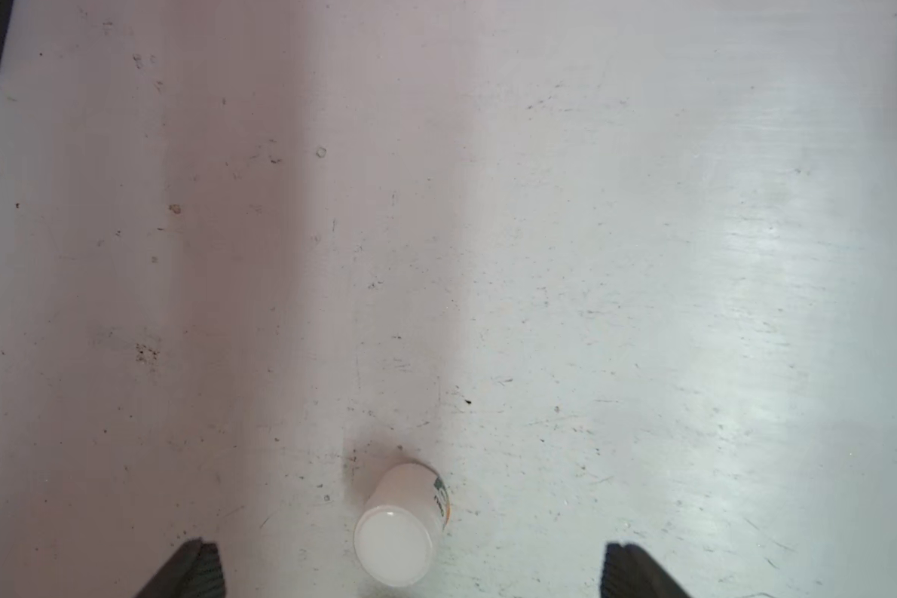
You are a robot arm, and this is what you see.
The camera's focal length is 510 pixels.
Q: Would the white paint can make it through a 80mm-wide passage? Write 1 for yes and 0 for no.
A: 1
Q: Tell me the distance from the viewpoint to the white paint can.
A: About 191mm
